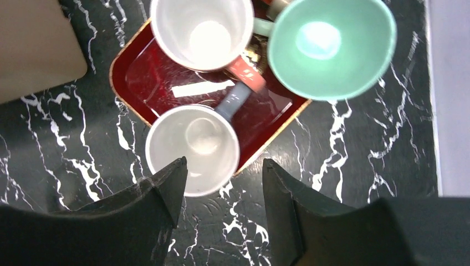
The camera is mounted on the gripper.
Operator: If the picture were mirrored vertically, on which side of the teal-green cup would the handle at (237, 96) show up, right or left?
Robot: left
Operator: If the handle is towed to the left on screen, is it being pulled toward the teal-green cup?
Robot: no
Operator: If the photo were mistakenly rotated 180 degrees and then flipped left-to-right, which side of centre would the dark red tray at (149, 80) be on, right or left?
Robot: left
